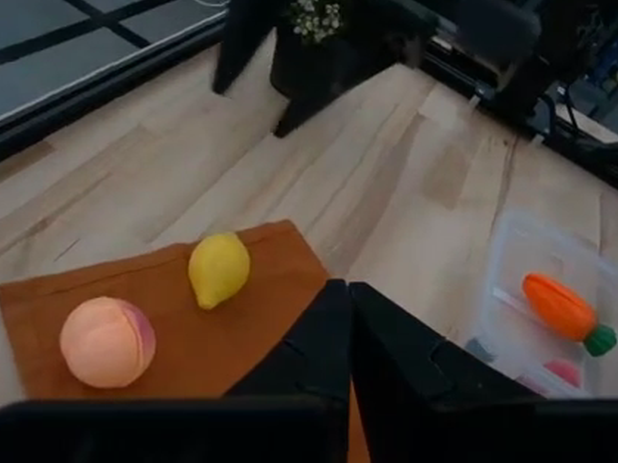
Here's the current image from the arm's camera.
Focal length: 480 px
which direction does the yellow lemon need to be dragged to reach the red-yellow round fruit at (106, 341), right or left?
left
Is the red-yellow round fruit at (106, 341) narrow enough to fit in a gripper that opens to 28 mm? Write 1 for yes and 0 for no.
0
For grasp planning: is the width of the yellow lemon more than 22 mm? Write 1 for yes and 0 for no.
1
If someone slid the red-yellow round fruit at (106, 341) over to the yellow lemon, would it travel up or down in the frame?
up
